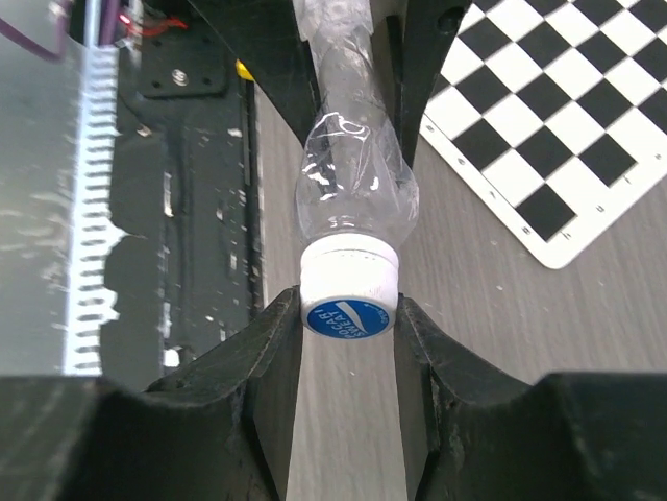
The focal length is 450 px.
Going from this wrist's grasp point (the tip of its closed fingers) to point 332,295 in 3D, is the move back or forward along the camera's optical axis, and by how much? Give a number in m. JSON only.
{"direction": "back", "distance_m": 0.022}

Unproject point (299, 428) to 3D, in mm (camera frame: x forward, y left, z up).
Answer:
(303, 22, -119)

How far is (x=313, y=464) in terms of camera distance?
29.7 cm

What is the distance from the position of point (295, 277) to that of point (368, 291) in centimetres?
20.7

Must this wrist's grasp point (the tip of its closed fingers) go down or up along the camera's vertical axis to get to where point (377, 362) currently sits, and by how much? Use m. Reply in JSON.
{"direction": "down", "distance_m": 0.061}

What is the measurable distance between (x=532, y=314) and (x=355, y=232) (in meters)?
0.237

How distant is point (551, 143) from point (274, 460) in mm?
349

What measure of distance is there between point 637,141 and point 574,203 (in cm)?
8.3

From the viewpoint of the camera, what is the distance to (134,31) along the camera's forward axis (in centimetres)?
38.9

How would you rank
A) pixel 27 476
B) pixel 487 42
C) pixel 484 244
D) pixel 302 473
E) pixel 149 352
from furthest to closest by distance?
pixel 487 42, pixel 484 244, pixel 149 352, pixel 302 473, pixel 27 476

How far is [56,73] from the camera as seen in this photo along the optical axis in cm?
37.8

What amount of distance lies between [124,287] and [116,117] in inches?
5.50

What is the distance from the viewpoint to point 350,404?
0.307 meters

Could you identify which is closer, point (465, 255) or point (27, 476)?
point (27, 476)

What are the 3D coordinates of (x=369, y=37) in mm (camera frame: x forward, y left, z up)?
(158, -13, 75)

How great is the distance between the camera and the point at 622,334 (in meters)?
0.316

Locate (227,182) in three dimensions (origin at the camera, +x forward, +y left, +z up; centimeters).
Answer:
(35.3, 8.1, 5.3)

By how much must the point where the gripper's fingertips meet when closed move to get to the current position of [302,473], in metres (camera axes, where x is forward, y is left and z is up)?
(0.146, 0.025, -0.129)

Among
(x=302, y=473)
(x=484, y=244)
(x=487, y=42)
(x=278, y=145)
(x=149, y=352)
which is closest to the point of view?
(x=302, y=473)

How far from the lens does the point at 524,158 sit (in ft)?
1.164

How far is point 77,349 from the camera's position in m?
0.316

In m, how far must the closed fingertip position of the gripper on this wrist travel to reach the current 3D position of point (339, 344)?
0.176

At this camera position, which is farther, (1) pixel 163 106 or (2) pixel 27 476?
(1) pixel 163 106

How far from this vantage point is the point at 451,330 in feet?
1.048

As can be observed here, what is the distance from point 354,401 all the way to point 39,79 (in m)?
0.357

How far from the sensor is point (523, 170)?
35.2 centimetres

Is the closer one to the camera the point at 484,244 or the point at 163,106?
the point at 484,244
